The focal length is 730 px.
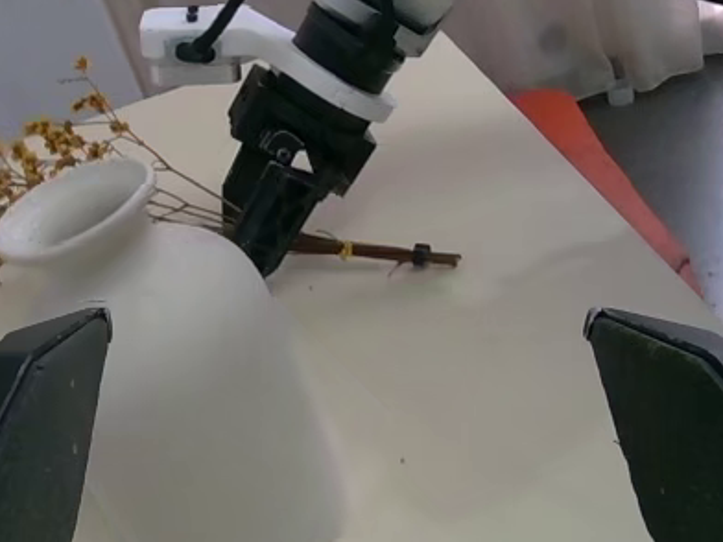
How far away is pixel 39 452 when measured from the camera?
0.07m

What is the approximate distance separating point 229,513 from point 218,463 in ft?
0.07

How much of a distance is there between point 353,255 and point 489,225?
0.07 metres

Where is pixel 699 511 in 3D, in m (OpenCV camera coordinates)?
(0.036, 0.026, 0.082)

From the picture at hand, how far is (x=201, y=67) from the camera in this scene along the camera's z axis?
1.083 ft

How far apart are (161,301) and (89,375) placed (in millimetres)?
98

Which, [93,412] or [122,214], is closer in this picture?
[93,412]

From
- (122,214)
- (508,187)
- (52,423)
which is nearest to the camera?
(52,423)

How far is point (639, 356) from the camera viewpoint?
96 millimetres

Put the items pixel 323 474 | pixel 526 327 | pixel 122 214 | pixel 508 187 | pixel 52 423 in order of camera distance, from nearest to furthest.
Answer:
1. pixel 52 423
2. pixel 122 214
3. pixel 323 474
4. pixel 526 327
5. pixel 508 187

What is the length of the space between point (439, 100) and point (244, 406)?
332mm

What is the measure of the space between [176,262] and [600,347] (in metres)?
0.12

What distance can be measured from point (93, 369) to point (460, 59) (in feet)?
1.55

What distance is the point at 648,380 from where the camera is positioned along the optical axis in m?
0.09

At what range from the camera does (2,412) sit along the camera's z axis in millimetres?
67

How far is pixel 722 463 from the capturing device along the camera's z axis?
0.258 ft

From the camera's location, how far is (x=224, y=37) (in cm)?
32.2

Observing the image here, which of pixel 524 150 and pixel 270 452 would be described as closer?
pixel 270 452

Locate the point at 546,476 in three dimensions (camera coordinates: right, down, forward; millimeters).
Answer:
(61, 69, 251)

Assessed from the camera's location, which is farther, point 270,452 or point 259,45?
point 259,45

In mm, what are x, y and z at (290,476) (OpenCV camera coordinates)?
(-22, 64, 226)

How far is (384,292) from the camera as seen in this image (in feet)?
1.15

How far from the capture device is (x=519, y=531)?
23.8 centimetres
